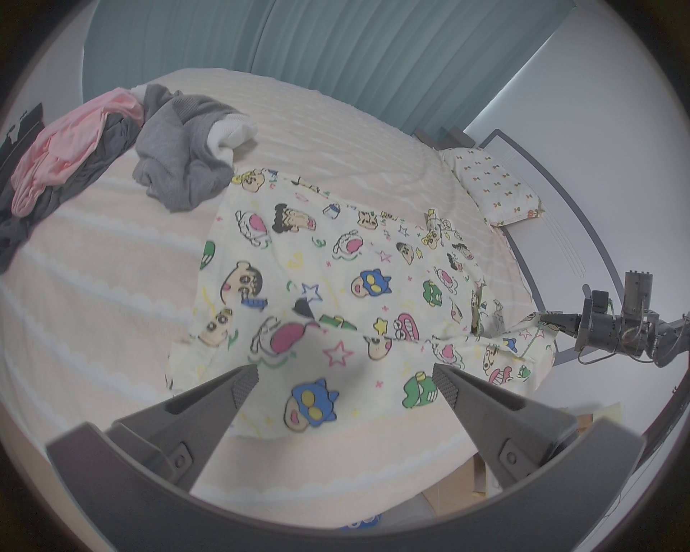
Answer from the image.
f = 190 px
Query: distance camera the spot at pixel (383,260)
Result: The spot at pixel (383,260) sits about 27.1 cm away.
Query: What's the range from the camera to the spot at pixel (286,288)?
Result: Roughly 18.4 cm.
Query: Could you work out the distance between the spot at pixel (274,157) and the spot at pixel (286,288)?
Result: Best guess: 27.2 cm.
Query: Quick one: depth of the spot at pixel (369,265)?
Result: Approximately 25.9 cm.
Query: camera to the spot at pixel (281,124) distance pls
Result: That's 38.3 cm.
Query: please estimate depth for the spot at pixel (274,157)
Result: 30.2 cm or so.
Query: Distance of the spot at pixel (383,260) relative to the spot at pixel (336,350)?
Result: My estimate is 15.5 cm.
Query: Estimate depth: the spot at pixel (336,350).
Result: Maybe 16.4 cm.
